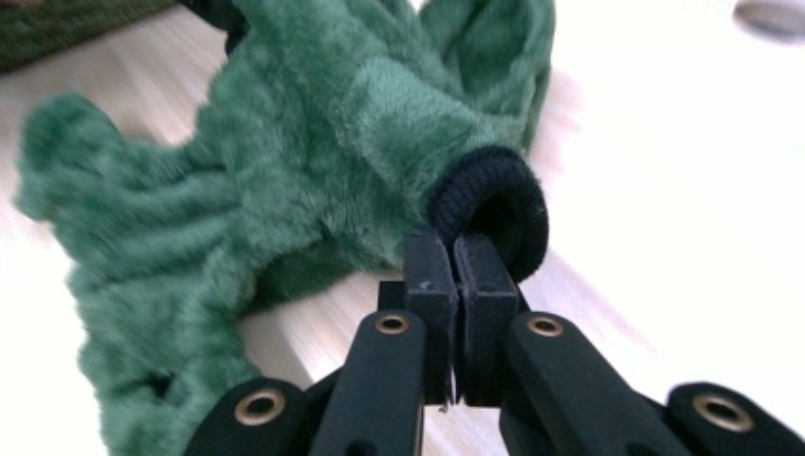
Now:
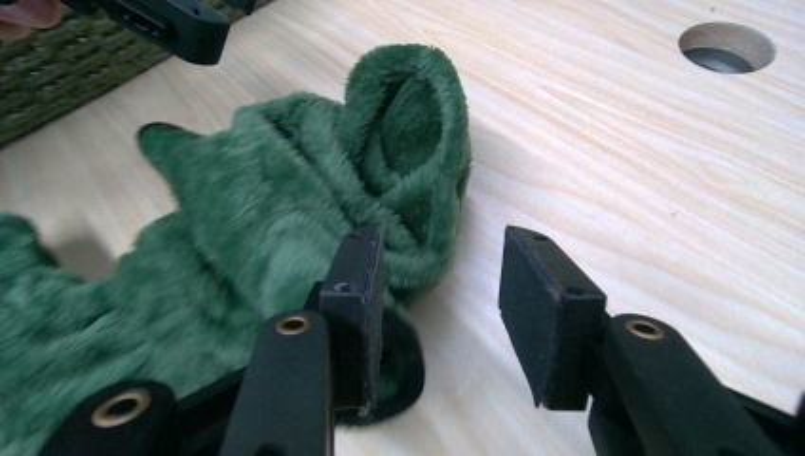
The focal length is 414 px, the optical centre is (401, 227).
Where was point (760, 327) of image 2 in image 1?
out of view
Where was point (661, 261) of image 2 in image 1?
[726, 189]
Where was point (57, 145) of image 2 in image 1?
[115, 55]
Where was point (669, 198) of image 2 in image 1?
[730, 138]
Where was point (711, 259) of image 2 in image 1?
[773, 190]
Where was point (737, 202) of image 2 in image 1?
[796, 145]
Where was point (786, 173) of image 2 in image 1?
out of view
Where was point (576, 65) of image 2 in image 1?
[635, 23]
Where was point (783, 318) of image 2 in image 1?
out of view
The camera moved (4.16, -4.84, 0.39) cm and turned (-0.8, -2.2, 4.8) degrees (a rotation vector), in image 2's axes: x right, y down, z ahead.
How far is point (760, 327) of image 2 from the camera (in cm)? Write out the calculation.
Match in image 1: out of view, so can't triangulate
Depth by eye ≈ 16.2 cm
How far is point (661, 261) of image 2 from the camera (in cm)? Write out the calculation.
Match in image 1: (726, 189)
Lens distortion: small
Corrected for the turn = (726, 189) rotated by (0.8, 2.2, -4.8) degrees = (748, 153)
Disparity in y = 153 - 261 = -108 px
Pixels from centre = 153 - 227 = -74 px
Depth = (focal length × move down - pixels from centre × move ahead) / disparity = (414 × (-4.84) - (-74) × 0.39) / (-108) = (-2003.76 - (-28.86)) / (-108) = -1974.9 / (-108) = 18.3 cm
